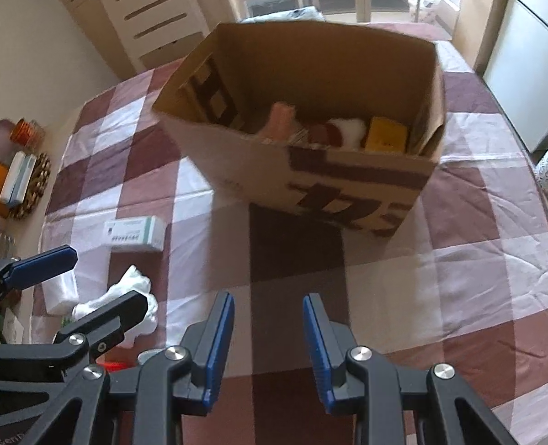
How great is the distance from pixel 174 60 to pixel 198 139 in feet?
3.71

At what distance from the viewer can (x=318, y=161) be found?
0.18 meters

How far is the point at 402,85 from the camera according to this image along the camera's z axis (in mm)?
247

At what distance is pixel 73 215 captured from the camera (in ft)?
1.34

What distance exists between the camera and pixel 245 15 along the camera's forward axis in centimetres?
107.0

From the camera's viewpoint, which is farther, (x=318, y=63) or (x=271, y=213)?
(x=271, y=213)

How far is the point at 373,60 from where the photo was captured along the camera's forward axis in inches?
9.20

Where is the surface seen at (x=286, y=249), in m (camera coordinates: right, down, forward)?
(0.015, 0.030, 0.318)

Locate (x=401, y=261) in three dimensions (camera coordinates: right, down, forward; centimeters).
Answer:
(14.2, 4.3, 28.8)

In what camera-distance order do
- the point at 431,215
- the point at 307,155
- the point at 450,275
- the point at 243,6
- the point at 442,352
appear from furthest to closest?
the point at 243,6 → the point at 431,215 → the point at 450,275 → the point at 442,352 → the point at 307,155

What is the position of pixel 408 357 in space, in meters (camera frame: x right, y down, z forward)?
(0.144, 0.142, 0.249)

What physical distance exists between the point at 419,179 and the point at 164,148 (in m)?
0.38

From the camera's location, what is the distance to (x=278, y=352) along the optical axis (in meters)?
0.28

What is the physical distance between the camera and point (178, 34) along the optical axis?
3.073ft

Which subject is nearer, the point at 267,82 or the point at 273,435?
the point at 273,435

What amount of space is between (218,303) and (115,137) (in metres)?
0.48

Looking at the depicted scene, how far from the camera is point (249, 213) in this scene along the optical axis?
34.3 cm

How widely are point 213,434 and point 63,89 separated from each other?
1.23 meters

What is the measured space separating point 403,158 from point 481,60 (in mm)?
1808

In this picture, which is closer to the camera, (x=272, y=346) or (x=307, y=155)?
(x=307, y=155)

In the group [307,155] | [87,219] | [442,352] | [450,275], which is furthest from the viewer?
[87,219]

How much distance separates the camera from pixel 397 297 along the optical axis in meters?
0.28

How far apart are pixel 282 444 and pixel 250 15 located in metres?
1.56
